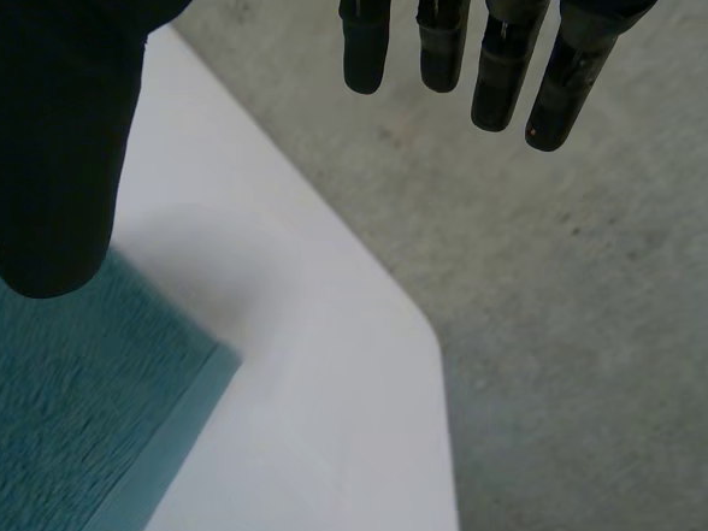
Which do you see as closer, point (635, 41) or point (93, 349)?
point (93, 349)

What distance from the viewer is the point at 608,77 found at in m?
0.49

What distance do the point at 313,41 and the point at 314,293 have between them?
27.8cm

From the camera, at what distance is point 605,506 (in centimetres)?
72.1

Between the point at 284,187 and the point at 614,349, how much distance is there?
46.7 cm

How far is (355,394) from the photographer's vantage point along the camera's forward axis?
1.212ft

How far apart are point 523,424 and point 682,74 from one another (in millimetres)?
475

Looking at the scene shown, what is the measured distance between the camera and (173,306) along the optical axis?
0.698ft

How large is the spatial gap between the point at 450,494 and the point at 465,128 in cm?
36.9

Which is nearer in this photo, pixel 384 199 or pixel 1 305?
pixel 1 305

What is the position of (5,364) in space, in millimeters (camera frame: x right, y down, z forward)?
(-110, 31, 147)

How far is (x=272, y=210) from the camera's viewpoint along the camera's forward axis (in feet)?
1.53

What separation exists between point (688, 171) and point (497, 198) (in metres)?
0.20

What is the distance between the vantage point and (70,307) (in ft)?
0.58

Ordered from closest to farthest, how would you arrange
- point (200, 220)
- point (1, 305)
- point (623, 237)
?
1. point (1, 305)
2. point (200, 220)
3. point (623, 237)

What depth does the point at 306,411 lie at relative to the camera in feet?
1.02

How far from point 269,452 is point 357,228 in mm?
356

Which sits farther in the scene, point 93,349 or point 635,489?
point 635,489

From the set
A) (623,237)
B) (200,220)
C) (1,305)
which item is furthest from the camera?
(623,237)

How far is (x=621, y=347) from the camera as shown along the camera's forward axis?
0.61 metres

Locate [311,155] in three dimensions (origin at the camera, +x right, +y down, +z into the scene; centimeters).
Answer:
(-5.0, -12.9, 55.7)

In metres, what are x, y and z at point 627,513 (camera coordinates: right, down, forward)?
(0.413, 0.374, 0.721)

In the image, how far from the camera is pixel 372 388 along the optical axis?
39.5cm
